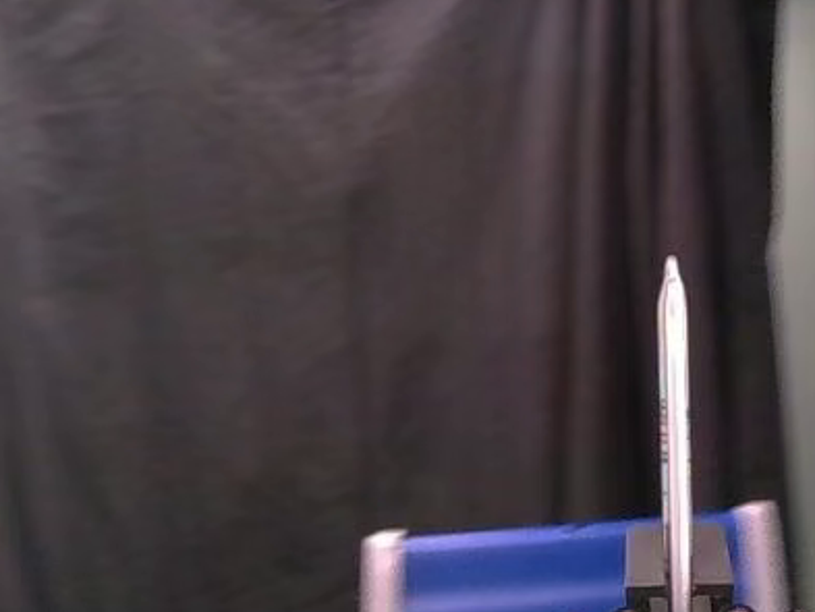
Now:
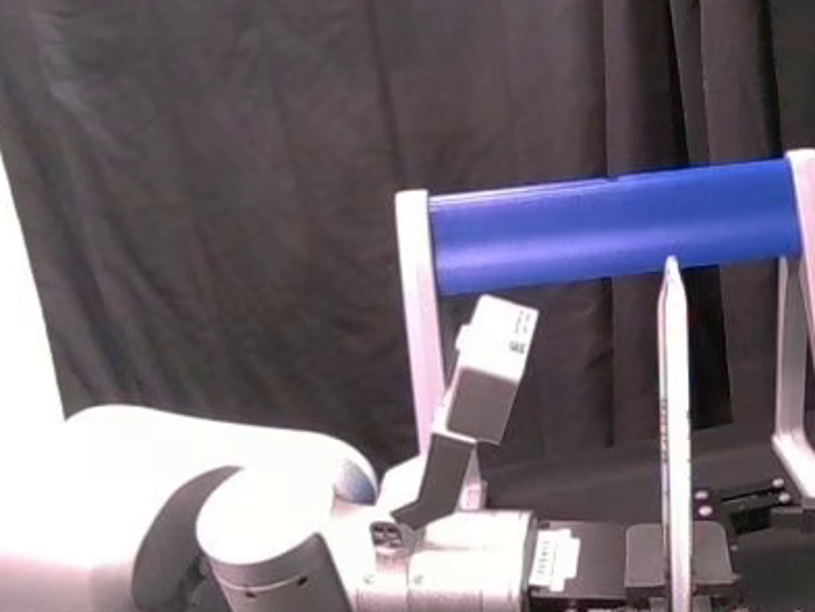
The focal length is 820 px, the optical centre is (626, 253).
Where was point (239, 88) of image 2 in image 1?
[215, 320]
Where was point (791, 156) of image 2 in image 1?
[740, 513]
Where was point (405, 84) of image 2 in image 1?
[379, 329]
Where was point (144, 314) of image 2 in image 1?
[77, 540]
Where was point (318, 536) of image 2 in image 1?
out of view
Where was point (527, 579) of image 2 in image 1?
out of view
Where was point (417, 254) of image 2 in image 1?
[387, 600]
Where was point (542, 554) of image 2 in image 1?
out of view
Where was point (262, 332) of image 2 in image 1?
[200, 567]
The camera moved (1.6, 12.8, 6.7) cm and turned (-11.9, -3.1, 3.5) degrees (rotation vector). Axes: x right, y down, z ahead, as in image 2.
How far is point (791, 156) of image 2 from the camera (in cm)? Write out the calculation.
Same point in image 1: (740, 513)
Lens distortion: small
Corrected for the turn = (740, 513) rotated by (11.9, 3.1, -3.5) degrees = (790, 328)
Parallax in y = 328 - 156 = 172 px
Pixels from centre = 328 - 253 = 75 px
Depth = (focal length · move down - pixels from centre · move ahead) / parallax = (820 · 12.8 - 75 · 6.7) / 172 = (10496 - 502.5) / 172 = 9993.5 / 172 = 58.1 cm
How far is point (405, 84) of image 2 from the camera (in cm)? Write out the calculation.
Same point in image 1: (379, 329)
Lens distortion: small
Corrected for the turn = (379, 329) rotated by (11.9, 3.1, -3.5) degrees = (426, 172)
Parallax in y = 172 - 84 = 88 px
Pixels from centre = 172 - 253 = -81 px
Depth = (focal length · move down - pixels from centre · move ahead) / parallax = (820 · 12.8 - (-81) · 6.7) / 88 = (10496 - (-542.7)) / 88 = 11038.7 / 88 = 125.4 cm
